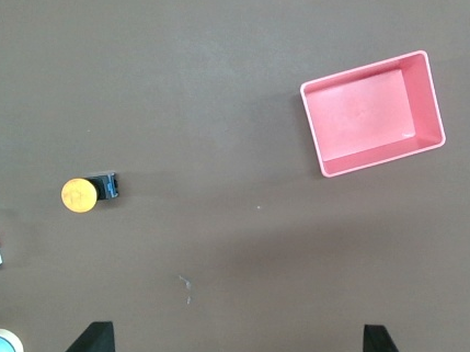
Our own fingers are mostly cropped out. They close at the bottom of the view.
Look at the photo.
To center the gripper's aim on the pink-red box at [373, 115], which vertical direction in the camera picture?
(a) up (b) down
Answer: (a)
To center the yellow button on the gripper's axis, what sideways and vertical motion is required?
(a) left by 0.20m and up by 0.01m (b) right by 0.20m and up by 0.01m
Answer: (a)
How far in front of the tool tip does the yellow button sit along the approach axis, ignoring sideways offset?
(a) 0.31m (b) 0.22m
Answer: (a)
Which direction, left or right, aligns the end effector with the pink-red box?
(a) right (b) left
Answer: (a)
